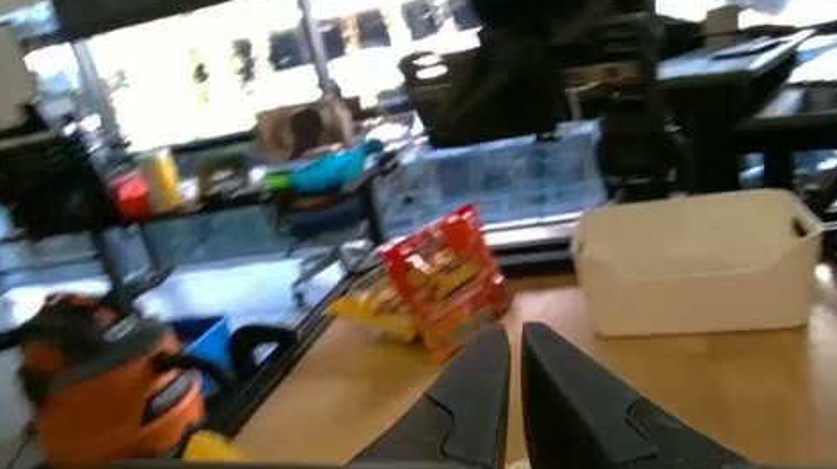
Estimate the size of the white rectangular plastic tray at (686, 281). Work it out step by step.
Real size ≈ 18.6 cm
Edges: (577, 269), (818, 257)
Apparent size = √((818 - 577)² + (269 - 257)²) = 241 px
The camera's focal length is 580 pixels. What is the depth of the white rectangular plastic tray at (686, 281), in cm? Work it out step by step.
Distance from the camera = focal length × real size / apparent size = 580 × 18.6 / 241 = 44.8 cm
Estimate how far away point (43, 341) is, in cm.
174.7
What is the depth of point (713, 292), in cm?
46.4
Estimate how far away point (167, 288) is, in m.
3.45
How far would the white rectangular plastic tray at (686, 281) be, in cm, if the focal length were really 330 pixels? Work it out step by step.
Distance from the camera = focal length × real size / apparent size = 330 × 18.6 / 241 = 25.5 cm
